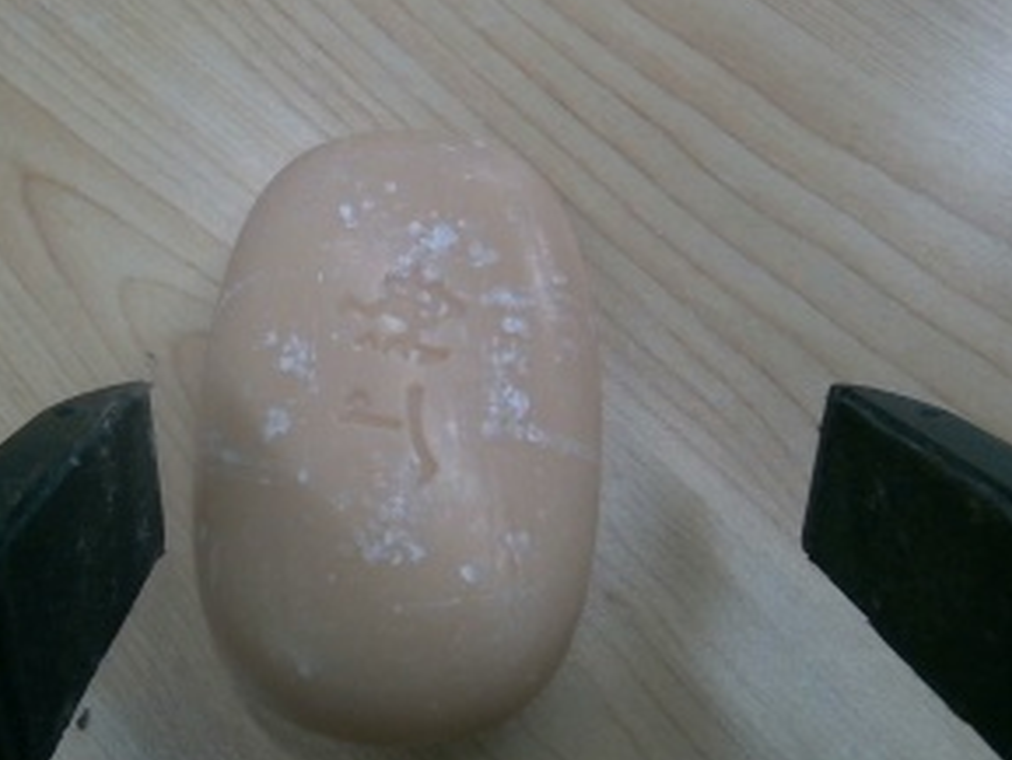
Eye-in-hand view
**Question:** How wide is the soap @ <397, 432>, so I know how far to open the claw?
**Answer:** 6 centimetres

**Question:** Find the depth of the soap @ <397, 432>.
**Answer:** 10 centimetres

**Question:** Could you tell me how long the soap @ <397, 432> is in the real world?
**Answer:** 9 centimetres

